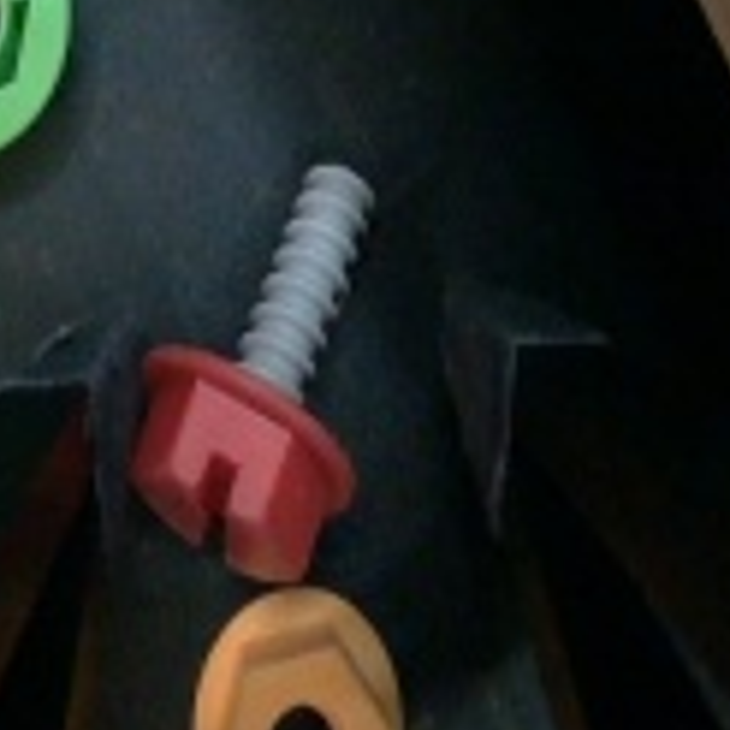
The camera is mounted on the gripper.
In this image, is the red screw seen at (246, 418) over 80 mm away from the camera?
yep
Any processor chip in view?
nope
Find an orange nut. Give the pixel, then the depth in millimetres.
(299, 727), 142 mm
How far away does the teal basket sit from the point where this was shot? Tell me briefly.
I can't tell, because I don't see any teal basket.
